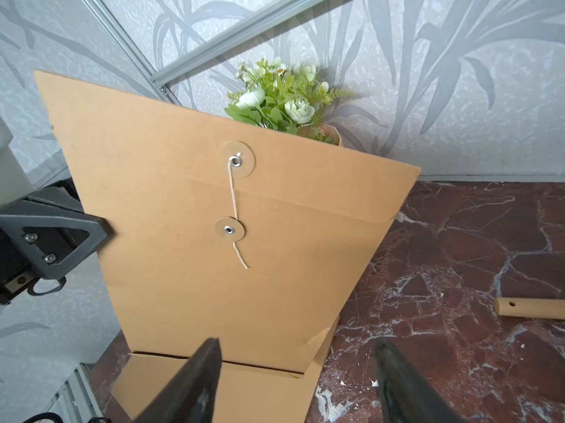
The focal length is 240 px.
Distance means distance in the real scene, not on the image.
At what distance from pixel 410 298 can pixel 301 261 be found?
29.1 centimetres

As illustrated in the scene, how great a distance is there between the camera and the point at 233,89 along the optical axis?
665mm

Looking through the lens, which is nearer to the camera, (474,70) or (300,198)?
(300,198)

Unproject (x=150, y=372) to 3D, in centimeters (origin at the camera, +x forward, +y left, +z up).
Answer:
(56.5, 30.3, -34.6)

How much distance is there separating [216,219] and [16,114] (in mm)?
732

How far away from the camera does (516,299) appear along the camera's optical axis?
0.306 m

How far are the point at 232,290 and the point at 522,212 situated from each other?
488 millimetres

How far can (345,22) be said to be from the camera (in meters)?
0.418

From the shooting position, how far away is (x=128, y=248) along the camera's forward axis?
217 mm

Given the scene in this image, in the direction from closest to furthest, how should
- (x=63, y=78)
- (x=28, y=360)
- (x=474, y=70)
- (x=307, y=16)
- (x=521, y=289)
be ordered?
(x=63, y=78)
(x=521, y=289)
(x=474, y=70)
(x=307, y=16)
(x=28, y=360)

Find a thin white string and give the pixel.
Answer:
(233, 194)

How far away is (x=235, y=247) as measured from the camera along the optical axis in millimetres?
204

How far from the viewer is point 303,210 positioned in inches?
6.90

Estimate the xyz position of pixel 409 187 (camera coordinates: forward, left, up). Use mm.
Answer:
(152, -84, 15)

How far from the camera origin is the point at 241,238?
7.78 inches

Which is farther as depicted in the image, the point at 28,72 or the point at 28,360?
the point at 28,360

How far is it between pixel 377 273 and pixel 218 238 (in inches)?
13.84

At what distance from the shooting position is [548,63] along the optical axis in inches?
12.75
